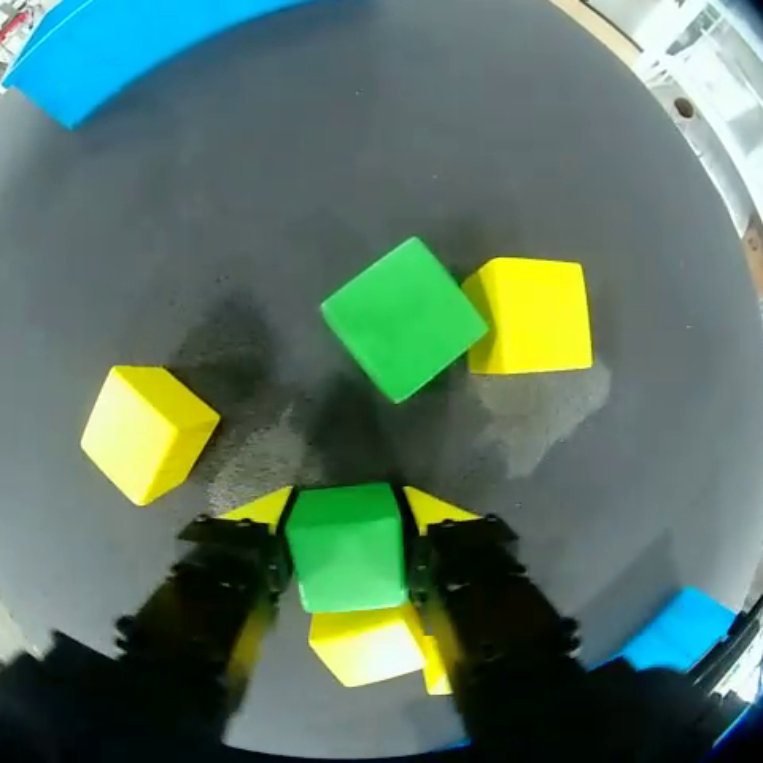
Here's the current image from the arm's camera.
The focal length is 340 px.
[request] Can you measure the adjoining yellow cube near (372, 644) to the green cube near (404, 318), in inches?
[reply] 3.5
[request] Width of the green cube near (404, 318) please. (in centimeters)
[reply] 2.9
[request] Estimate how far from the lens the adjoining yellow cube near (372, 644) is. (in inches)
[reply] 2.8
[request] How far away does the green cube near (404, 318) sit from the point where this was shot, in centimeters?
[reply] 7.3
